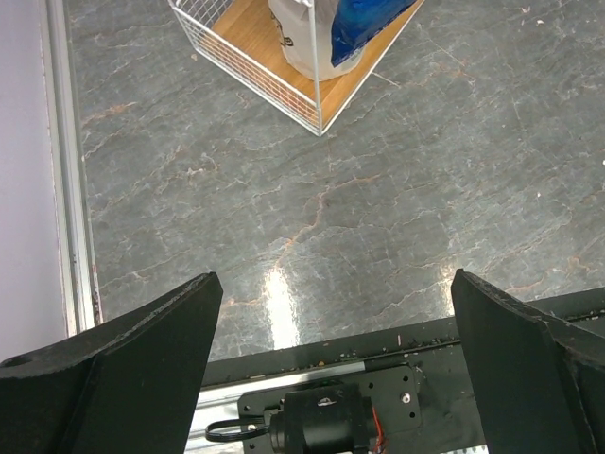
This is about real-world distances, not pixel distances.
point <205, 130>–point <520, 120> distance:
0.395 m
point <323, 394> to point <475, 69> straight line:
0.432 m
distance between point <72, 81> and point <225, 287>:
0.325 m
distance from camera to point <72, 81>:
0.537 m
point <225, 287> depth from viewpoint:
0.488 m
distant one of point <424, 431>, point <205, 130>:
Point <205, 130>
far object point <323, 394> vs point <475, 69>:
Point <475, 69>
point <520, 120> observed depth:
0.492 m
